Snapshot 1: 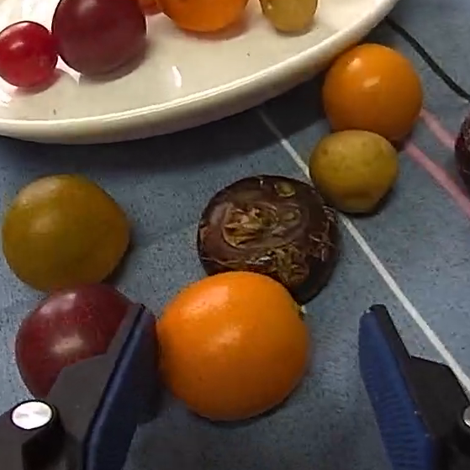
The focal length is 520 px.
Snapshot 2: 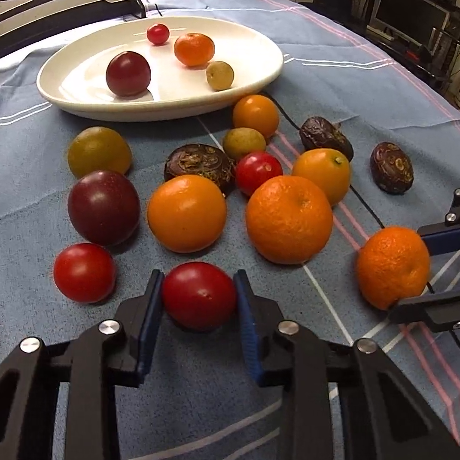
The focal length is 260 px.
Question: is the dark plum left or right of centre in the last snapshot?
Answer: Left

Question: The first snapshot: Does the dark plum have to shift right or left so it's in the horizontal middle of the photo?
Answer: Right

